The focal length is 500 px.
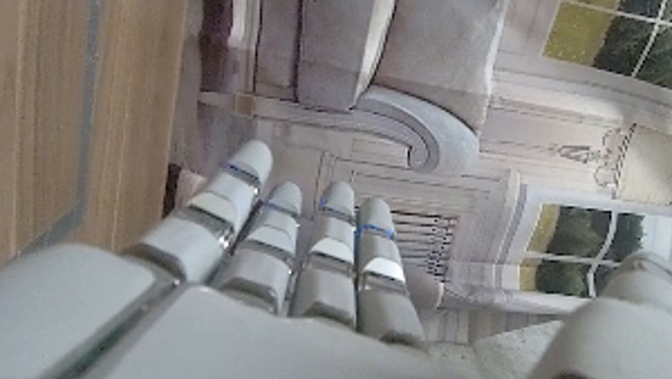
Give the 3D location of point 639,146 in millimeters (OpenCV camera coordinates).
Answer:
(459, -60, 689)

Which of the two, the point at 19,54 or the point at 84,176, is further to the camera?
the point at 84,176

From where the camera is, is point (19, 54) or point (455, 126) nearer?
point (19, 54)

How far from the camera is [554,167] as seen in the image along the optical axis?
0.699m

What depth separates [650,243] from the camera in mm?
731

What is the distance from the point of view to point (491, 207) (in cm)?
70.1

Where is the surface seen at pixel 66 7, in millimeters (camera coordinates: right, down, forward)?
(-171, -109, 364)

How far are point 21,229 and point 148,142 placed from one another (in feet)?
0.780

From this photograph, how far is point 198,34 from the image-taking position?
66.3 cm

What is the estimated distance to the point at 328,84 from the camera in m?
0.662

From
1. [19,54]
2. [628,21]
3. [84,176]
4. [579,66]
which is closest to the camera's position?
[19,54]

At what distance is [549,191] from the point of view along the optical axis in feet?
2.299

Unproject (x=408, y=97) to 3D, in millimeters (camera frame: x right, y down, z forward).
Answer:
(103, -115, 673)

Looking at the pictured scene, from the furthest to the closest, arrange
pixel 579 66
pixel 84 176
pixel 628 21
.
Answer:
1. pixel 579 66
2. pixel 628 21
3. pixel 84 176

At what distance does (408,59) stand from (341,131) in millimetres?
127

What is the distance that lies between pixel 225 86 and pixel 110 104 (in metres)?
0.214

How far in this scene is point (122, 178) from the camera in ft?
1.743

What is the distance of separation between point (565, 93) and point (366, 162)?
0.301m

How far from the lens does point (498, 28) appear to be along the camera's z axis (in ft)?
2.145

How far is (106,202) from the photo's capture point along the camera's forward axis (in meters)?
0.505

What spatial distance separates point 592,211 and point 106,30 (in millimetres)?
652

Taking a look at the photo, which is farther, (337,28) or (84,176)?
(337,28)

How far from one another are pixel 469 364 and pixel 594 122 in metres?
0.394
